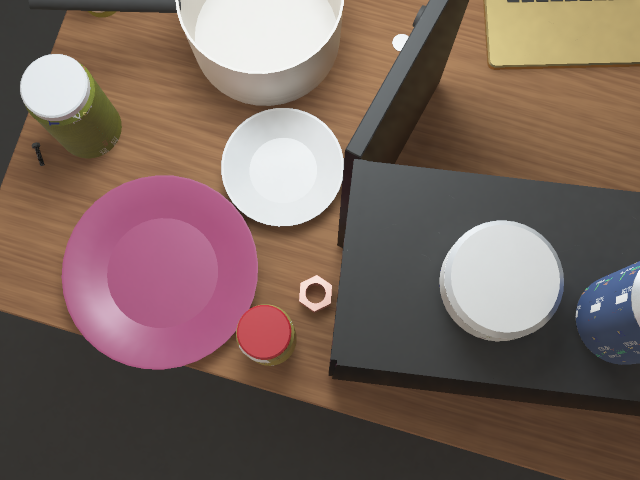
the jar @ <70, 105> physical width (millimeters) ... 77
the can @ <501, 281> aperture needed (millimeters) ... 84
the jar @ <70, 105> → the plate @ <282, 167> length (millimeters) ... 273
